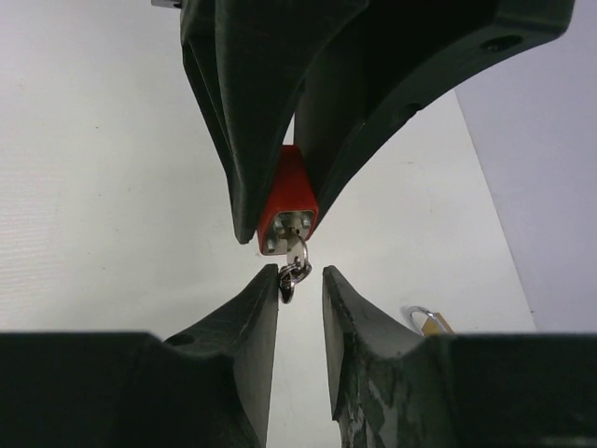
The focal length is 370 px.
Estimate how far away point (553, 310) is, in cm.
56.2
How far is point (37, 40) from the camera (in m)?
0.29
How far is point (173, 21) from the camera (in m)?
0.37
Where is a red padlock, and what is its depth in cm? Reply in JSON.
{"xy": [291, 209], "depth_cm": 12.4}
